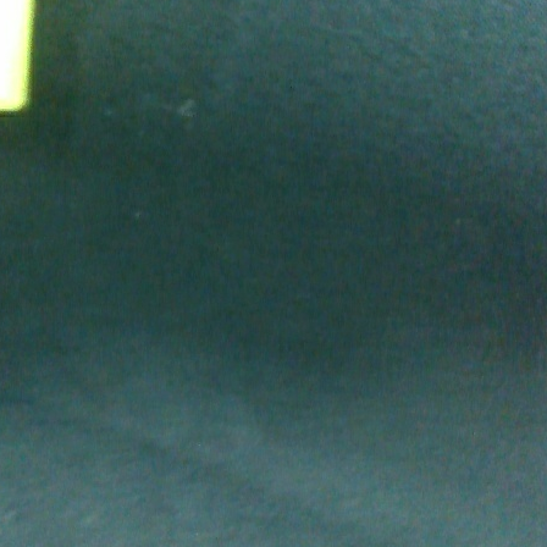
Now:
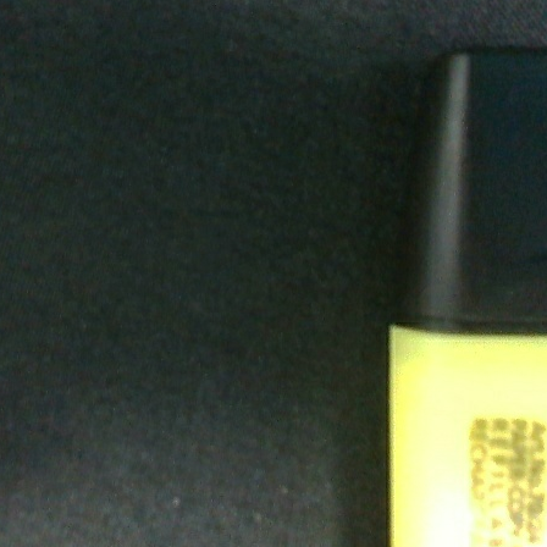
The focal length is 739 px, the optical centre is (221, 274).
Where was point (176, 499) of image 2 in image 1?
out of view
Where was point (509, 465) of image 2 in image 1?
out of view
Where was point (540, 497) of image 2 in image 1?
out of view
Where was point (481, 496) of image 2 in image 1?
out of view
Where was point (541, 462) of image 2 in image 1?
out of view
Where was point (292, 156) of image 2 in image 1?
out of view
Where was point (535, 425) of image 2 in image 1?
out of view
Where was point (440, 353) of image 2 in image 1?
out of view
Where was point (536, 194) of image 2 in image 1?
out of view
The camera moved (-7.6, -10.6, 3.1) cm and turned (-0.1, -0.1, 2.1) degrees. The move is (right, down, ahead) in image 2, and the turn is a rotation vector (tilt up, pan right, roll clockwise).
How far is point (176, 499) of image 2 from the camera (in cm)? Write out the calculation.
Same point in image 1: out of view, so can't triangulate
Depth by eye ≈ 9.7 cm
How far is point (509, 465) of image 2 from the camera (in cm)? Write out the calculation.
Same point in image 1: out of view, so can't triangulate
Depth by eye ≈ 8.1 cm
